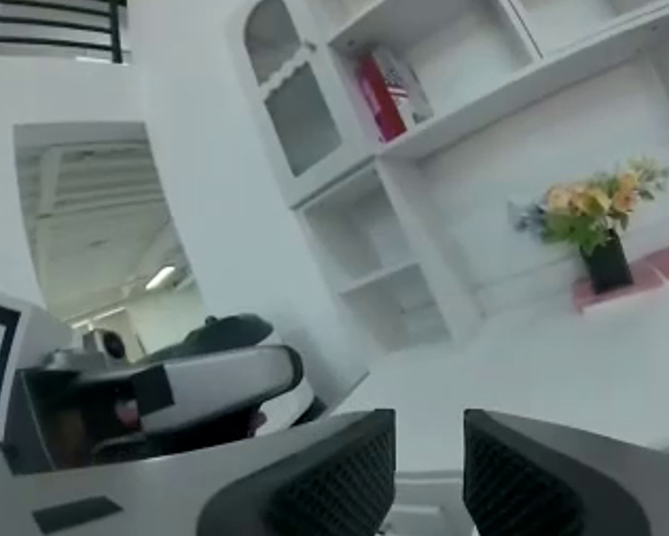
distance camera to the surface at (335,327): 1.26 m
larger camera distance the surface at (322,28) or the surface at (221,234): The surface at (221,234)
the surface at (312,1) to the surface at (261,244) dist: 0.92 m
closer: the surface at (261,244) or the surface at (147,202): The surface at (261,244)
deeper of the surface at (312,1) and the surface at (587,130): The surface at (312,1)
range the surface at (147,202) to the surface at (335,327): 2.59 m
